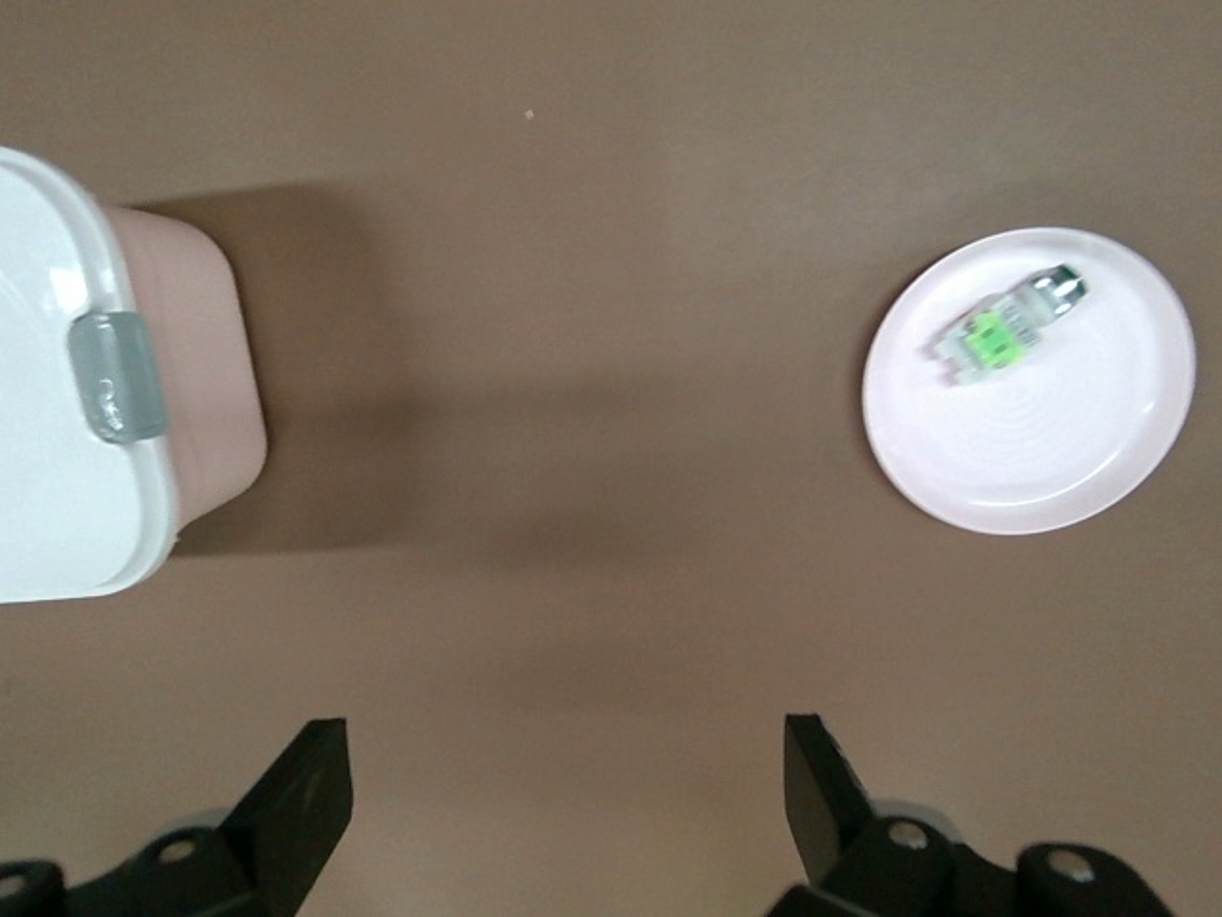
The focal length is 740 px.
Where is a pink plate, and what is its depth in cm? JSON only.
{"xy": [1089, 461], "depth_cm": 45.7}
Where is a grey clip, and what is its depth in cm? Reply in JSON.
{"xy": [113, 375], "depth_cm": 36.9}
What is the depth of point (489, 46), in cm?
45.5
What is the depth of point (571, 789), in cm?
56.9
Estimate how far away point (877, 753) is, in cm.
52.6
